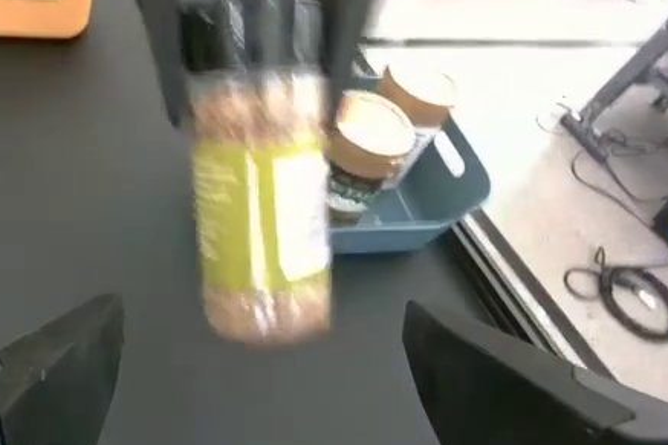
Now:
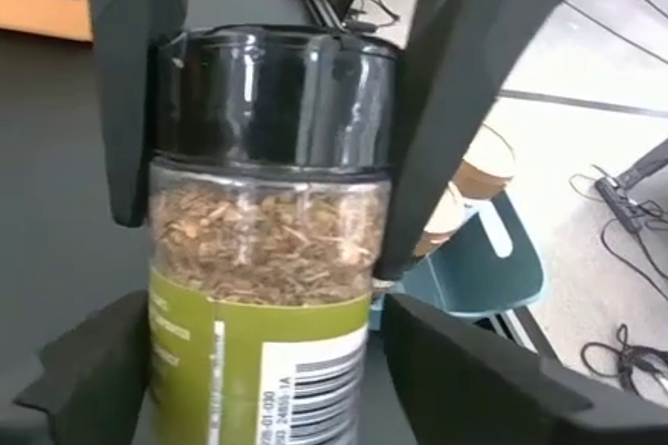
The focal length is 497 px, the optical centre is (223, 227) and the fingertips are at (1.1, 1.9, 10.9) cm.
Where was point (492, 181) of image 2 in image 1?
[436, 109]
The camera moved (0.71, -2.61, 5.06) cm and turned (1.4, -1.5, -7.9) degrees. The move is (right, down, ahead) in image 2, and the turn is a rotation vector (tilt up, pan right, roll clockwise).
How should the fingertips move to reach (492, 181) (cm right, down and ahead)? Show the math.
In image 1: (436, 109)
Lens distortion: small
Without the rotation = (436, 109) rotated by (-1.4, 1.5, 7.9) degrees = (464, 152)
Disparity in y = 152 - 181 = -29 px
Pixels from centre = 152 - 227 = -75 px
Depth = (focal length · move down - pixels from centre · move ahead) / disparity = (497 · (-2.61) - (-75) · 5.06) / (-29) = (-1297.17 - (-379.5)) / (-29) = -917.67 / (-29) = 31.6 cm
Right of the camera ≈ 17.3 cm
Down from the camera ≈ -3.0 cm
Offset = (right, down, depth) - fingertips = (17.3, -3.0, 31.6) - (1.1, 1.9, 10.9) = (16.2, -4.9, 20.7) cm
Would the fingertips close on that exact spot? no
